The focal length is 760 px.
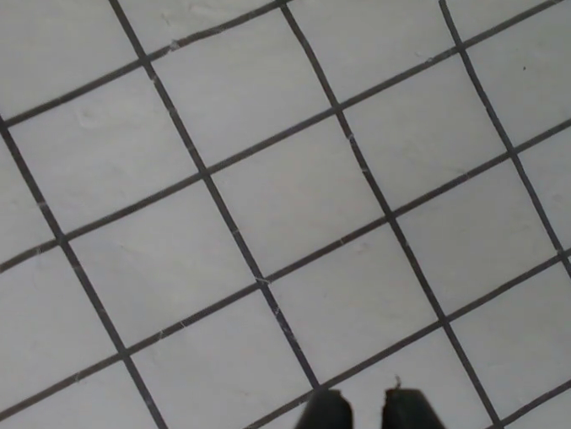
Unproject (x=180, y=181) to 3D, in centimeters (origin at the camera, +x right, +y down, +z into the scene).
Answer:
(-3.4, -1.1, 25.0)

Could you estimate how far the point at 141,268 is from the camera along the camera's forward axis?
247 mm

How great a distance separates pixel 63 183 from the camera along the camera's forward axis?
248mm

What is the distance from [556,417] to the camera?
252mm

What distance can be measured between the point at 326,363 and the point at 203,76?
0.102 meters

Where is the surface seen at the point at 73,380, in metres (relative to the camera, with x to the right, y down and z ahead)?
(-0.066, 0.052, 0.242)

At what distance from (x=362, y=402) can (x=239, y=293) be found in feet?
0.178

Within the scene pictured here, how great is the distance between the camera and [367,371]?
249mm

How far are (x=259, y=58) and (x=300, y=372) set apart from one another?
0.104 m

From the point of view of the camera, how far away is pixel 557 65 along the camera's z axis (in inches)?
10.38

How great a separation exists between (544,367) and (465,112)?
0.092 meters

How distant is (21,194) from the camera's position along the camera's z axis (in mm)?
247

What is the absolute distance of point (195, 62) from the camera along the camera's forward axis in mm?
255

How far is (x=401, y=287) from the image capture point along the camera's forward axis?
0.252m

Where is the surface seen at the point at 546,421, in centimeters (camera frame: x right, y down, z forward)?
(8.9, 7.1, 25.1)

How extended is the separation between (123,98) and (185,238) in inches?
1.92

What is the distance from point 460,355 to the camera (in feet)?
0.826

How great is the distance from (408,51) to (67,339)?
146 mm
